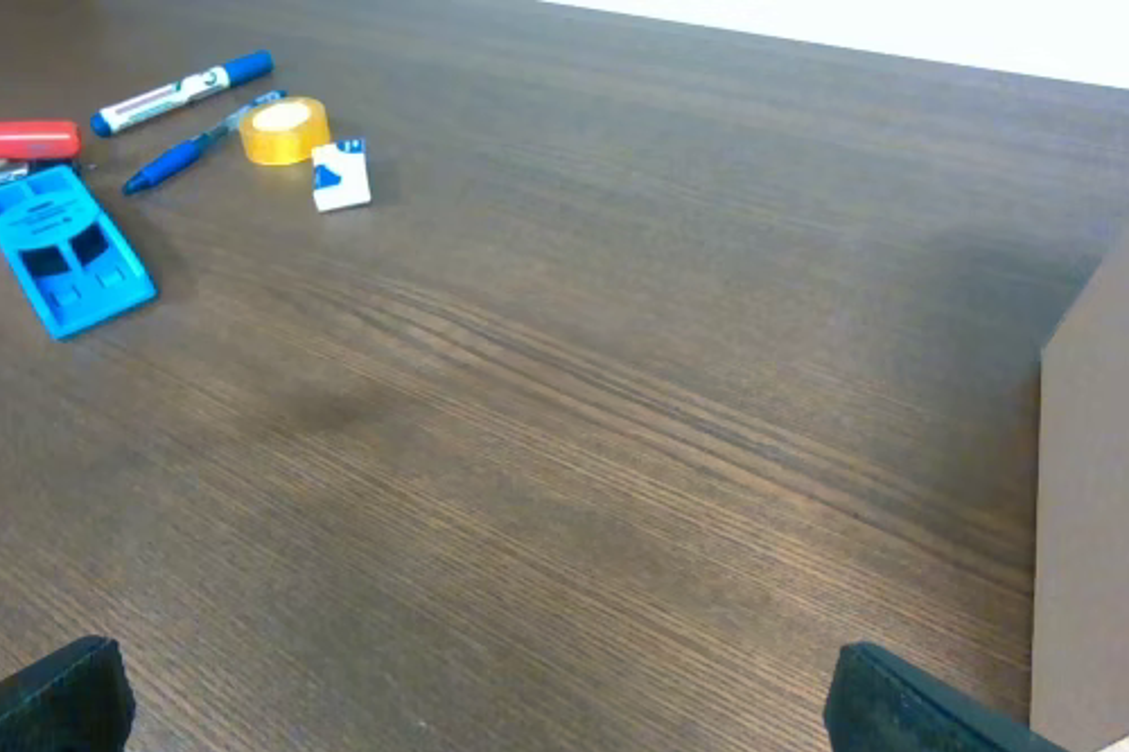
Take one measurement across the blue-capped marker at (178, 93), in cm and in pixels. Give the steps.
Real size ≈ 14.0 cm
Edge pixels: (91, 128), (270, 58)
Apparent size = √((270 - 91)² + (128 - 58)²) = 192 px
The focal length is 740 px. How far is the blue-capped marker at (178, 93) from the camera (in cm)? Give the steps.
Depth = focal length · real size / apparent size = 740 · 14.0 / 192 = 54.0 cm
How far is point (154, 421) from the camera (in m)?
0.31
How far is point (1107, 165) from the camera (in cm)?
40.0
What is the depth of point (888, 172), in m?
0.41
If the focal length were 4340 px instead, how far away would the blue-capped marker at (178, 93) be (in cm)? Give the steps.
Depth = focal length · real size / apparent size = 4340 · 14.0 / 192 = 316.5 cm
